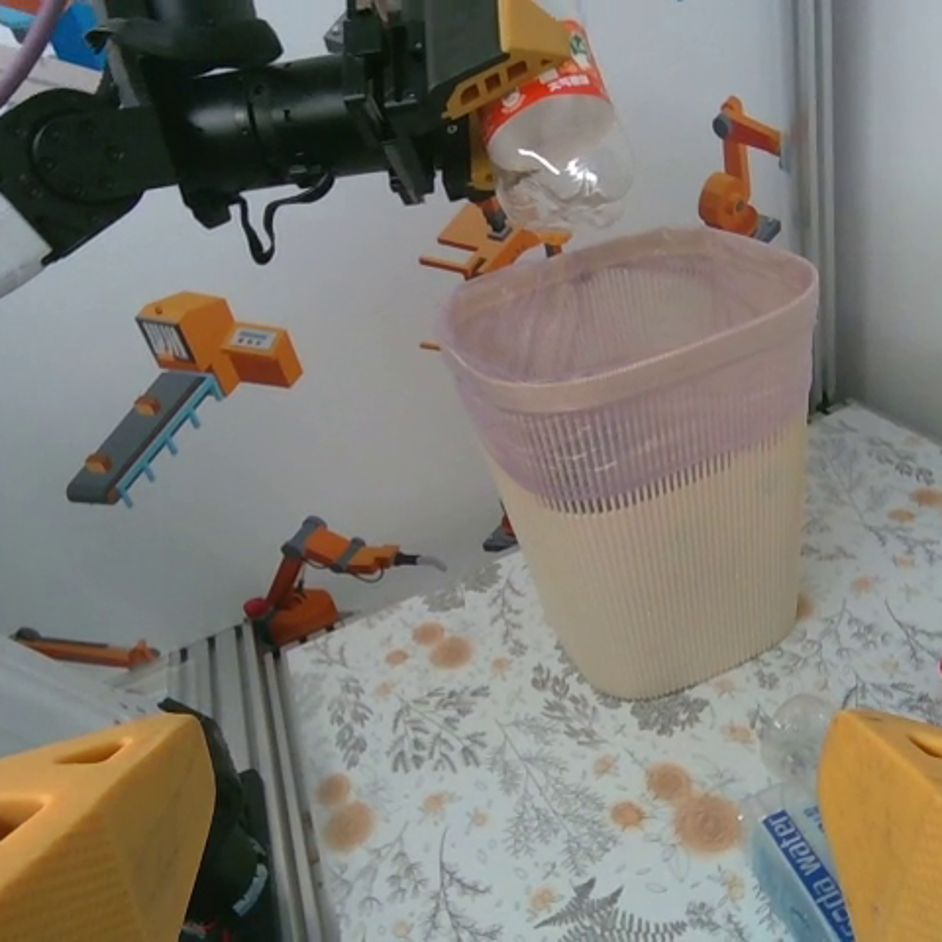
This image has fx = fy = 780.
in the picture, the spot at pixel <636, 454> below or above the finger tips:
above
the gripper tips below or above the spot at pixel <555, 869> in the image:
above
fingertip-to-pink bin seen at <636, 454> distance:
38.7 cm
